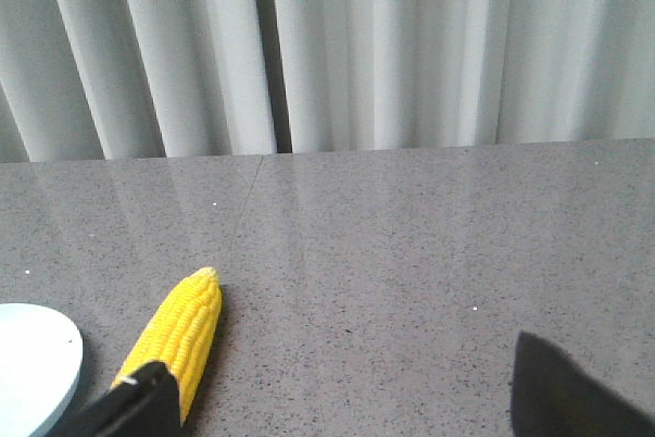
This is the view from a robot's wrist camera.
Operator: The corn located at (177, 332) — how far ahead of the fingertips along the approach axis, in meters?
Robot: 0.231
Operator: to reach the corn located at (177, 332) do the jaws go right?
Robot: No
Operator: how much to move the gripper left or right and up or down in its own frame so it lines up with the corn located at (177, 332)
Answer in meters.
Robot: left: 0.117 and down: 0.115
